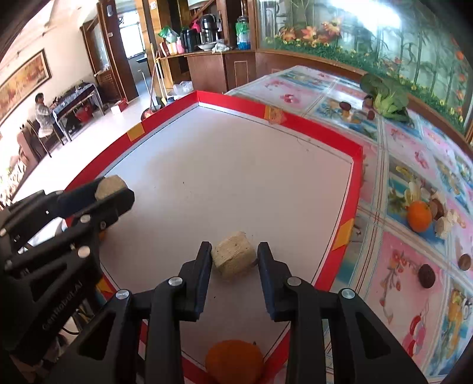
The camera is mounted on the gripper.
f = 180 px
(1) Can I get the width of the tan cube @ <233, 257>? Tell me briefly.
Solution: The true width of the tan cube @ <233, 257> is 1.0 inches.
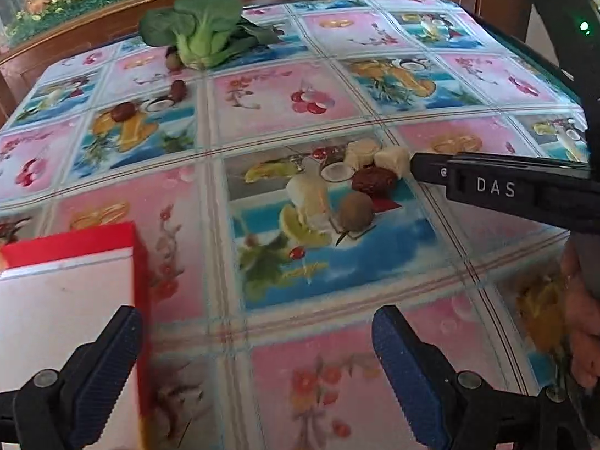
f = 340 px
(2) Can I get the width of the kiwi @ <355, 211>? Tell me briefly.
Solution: The true width of the kiwi @ <355, 211> is 0.9 inches.
